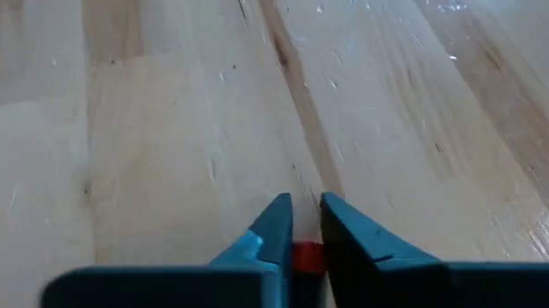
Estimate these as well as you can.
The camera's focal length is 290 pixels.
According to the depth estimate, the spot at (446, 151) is 0.12 meters from the camera.
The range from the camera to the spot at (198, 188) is 0.11 meters.
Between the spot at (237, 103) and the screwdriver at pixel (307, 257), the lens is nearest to the screwdriver at pixel (307, 257).
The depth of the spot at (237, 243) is 0.07 meters.
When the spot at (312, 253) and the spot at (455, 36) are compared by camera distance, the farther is the spot at (455, 36).
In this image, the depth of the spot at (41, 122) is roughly 0.12 meters.
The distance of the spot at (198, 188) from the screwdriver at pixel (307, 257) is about 0.05 meters.
